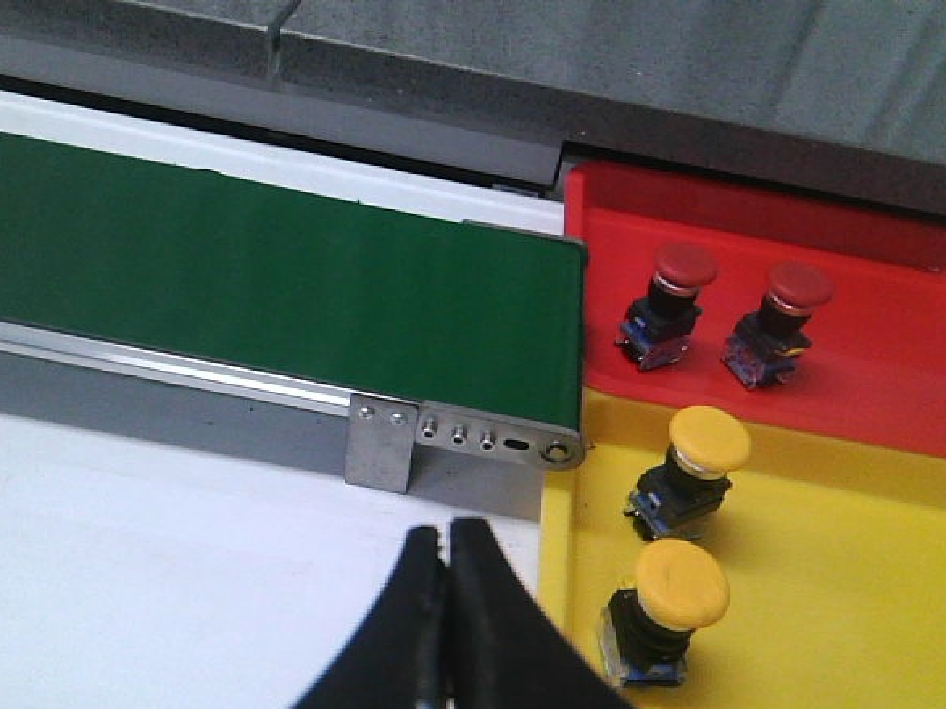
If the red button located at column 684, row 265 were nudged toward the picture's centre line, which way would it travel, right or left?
left
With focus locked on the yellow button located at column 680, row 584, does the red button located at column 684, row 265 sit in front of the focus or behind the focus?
behind the focus
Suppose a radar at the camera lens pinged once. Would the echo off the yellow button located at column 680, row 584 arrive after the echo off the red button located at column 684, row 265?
no
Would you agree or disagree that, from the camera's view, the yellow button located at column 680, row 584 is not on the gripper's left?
agree
